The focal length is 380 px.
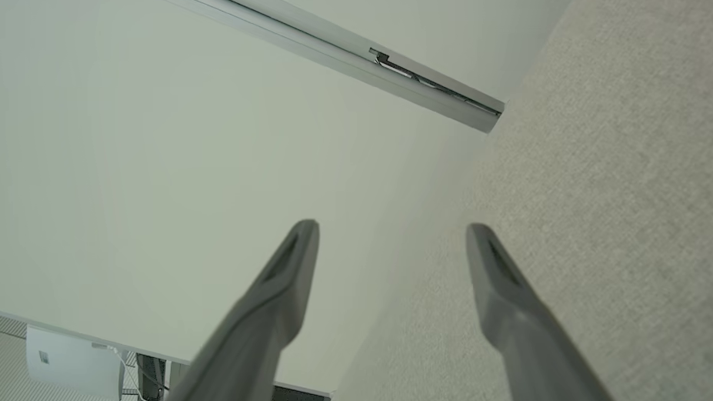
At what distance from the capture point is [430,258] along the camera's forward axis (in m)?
0.415

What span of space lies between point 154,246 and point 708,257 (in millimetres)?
1006

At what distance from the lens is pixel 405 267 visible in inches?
34.90

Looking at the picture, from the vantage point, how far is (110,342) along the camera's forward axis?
3.814 feet

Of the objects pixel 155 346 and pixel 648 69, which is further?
pixel 155 346

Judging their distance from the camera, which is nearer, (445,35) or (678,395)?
(678,395)

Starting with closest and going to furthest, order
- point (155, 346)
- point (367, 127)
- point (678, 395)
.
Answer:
point (678, 395), point (367, 127), point (155, 346)

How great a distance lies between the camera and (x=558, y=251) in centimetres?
20.9

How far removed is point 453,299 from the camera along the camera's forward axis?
313 millimetres

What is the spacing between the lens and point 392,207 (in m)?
0.800

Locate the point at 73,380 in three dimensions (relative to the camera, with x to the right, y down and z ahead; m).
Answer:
(-1.137, 0.725, 1.573)

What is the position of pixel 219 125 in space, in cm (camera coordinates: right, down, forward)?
(-25.4, -13.9, 74.0)

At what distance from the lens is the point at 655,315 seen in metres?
0.141

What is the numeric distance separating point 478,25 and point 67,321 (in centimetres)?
130.7

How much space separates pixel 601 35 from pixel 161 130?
74.2 centimetres

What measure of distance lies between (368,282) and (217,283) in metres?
0.380

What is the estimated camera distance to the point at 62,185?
2.810 ft

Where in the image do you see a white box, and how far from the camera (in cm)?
(72, 362), 151.4 cm
